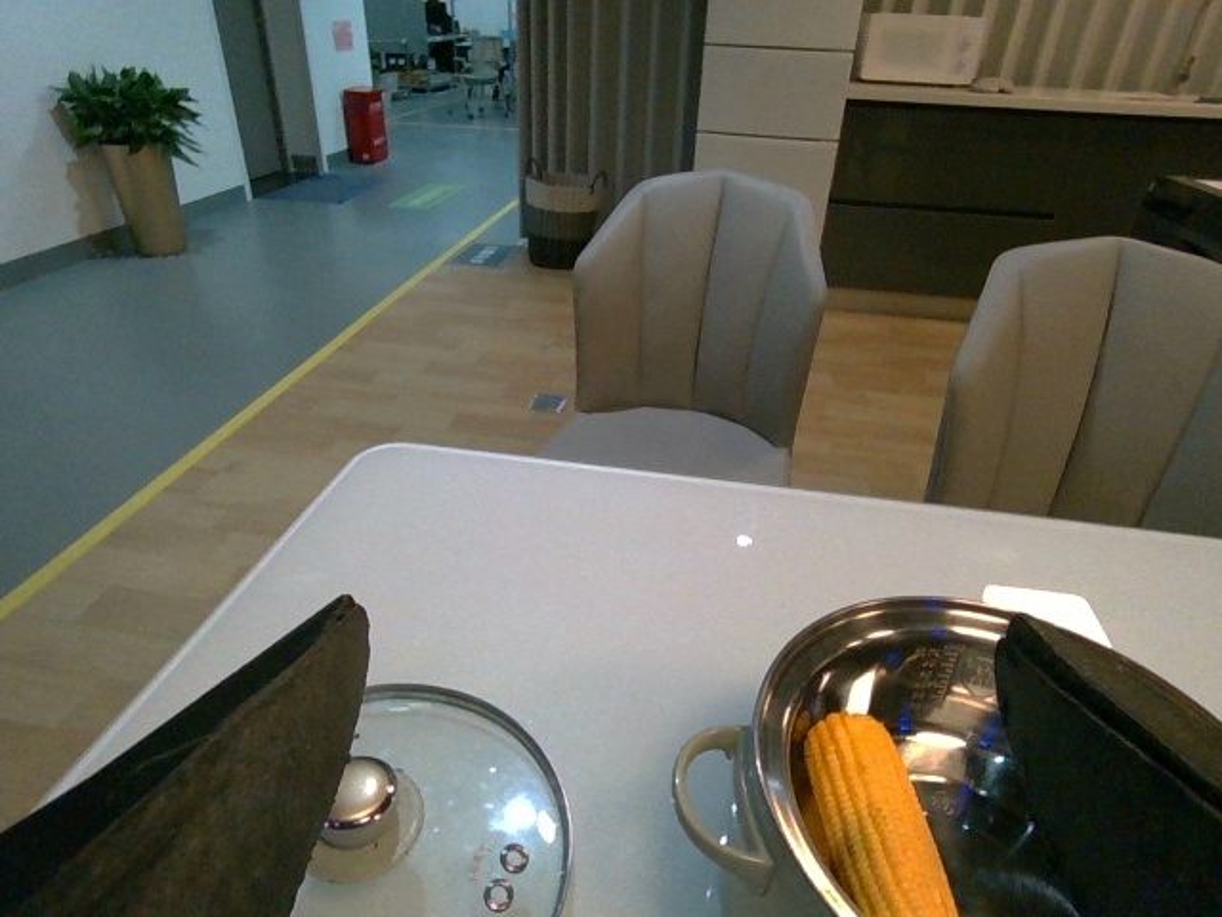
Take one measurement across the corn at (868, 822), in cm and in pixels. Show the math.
Physical size ≈ 4.6 cm
Opposite edges: (826, 837), (918, 806)
Size in the image = sqrt((918 - 826)^2 + (837 - 806)^2) = 97 px
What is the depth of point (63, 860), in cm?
5.8
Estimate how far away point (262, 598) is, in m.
0.638
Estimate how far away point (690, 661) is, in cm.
59.2
